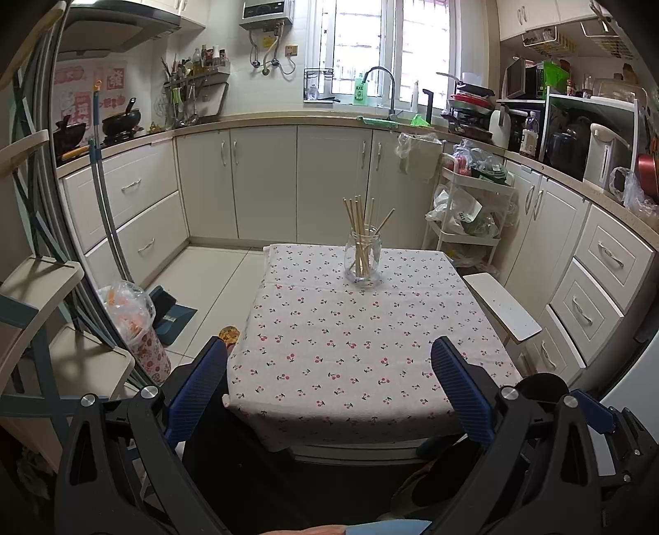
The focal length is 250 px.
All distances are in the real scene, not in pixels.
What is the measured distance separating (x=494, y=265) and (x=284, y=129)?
1.341m

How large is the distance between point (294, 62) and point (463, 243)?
161.3 cm

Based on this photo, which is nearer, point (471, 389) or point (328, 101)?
point (471, 389)

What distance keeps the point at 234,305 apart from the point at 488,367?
1067 millimetres

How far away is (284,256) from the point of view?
0.690m

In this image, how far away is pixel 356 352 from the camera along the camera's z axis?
0.434 m

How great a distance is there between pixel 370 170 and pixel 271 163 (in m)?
0.519

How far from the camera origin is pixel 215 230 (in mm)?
1505

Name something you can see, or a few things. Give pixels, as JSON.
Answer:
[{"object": "glass jar", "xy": [363, 261]}]

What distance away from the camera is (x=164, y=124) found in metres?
1.420

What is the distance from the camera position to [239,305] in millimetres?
1152

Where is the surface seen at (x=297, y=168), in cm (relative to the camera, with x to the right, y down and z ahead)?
(-15.7, -52.1, 125.0)

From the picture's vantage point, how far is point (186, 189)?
135.2 cm

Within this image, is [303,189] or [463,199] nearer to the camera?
[463,199]

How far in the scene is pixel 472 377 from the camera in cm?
7.8

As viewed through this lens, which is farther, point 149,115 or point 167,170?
point 149,115

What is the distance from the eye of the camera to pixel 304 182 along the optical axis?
1.293 metres

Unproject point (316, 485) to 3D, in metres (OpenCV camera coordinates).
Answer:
(-0.032, 0.607, 0.515)
